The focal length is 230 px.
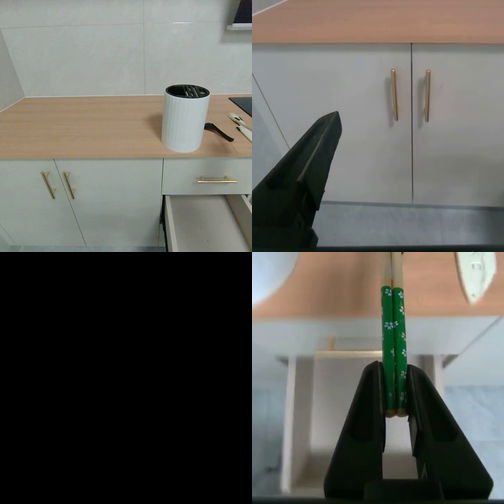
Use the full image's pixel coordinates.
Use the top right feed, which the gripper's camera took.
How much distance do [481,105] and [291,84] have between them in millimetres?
499

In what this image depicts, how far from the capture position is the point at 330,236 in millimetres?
972

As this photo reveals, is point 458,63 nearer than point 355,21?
Yes

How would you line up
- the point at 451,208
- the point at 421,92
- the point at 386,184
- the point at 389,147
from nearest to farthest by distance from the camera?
the point at 421,92, the point at 389,147, the point at 386,184, the point at 451,208

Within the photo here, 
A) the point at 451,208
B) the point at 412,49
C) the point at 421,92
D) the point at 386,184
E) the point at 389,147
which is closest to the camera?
the point at 412,49

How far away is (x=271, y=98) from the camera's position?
65.6 cm

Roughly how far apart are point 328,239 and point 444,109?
74.1cm

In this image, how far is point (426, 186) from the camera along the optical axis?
0.83m

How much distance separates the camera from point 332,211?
3.454ft

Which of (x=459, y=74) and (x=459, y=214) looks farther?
(x=459, y=214)

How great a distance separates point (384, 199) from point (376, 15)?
66.0cm

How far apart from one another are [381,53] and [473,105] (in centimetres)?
27.1

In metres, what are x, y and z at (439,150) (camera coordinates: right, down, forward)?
(0.195, 0.077, 0.698)

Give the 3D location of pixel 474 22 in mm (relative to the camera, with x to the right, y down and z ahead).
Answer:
(236, -257, 533)

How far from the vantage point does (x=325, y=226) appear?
1008 millimetres

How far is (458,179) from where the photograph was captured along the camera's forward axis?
30.62 inches

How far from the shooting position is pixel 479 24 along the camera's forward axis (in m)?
0.52

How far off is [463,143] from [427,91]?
23.3cm

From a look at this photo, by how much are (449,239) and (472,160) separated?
1.261 feet

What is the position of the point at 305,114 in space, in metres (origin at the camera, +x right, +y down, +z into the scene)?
(-0.202, -0.032, 0.675)

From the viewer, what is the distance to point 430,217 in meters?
0.96

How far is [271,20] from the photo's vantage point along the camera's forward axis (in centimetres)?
63.9

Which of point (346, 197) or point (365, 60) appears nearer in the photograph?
point (365, 60)
